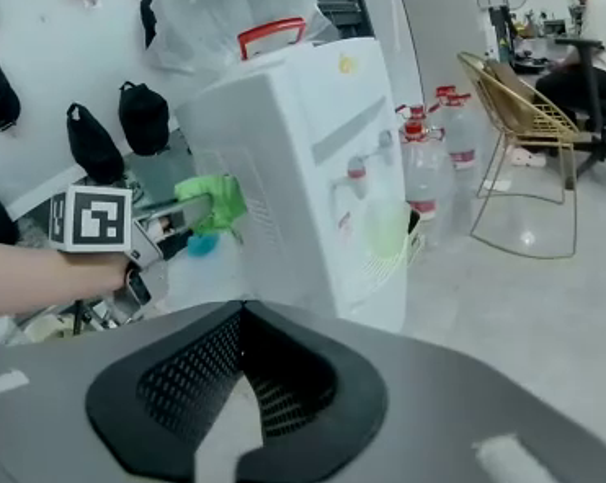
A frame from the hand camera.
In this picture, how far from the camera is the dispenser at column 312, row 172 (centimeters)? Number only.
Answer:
27.8
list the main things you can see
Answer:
water dispenser, green cloth, plastic jugs, wire chair, black bags, marker cube
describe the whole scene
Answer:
A hand-held gripper with a marker cube on it is pressing a green cloth against the side of a white water dispenser. Large clear jugs with red caps stand on the floor behind it, near a gold wire chair. Black bags hang on the left, and someone is seated in the background at the right.
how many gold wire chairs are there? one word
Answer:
One
